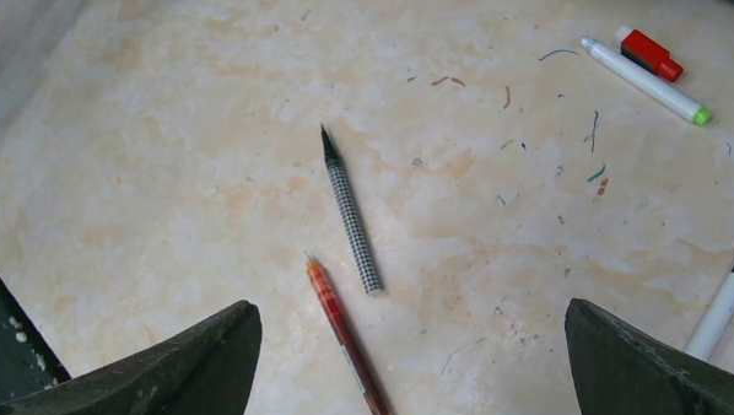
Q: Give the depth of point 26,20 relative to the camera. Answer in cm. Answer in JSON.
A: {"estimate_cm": 56.3}
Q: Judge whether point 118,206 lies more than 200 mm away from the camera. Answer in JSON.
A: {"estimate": true}
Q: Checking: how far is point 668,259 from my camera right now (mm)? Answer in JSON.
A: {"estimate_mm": 244}
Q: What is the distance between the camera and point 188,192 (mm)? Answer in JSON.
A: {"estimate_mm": 400}
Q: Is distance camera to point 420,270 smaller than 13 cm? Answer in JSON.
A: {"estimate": false}
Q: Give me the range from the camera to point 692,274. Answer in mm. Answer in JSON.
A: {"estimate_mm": 237}
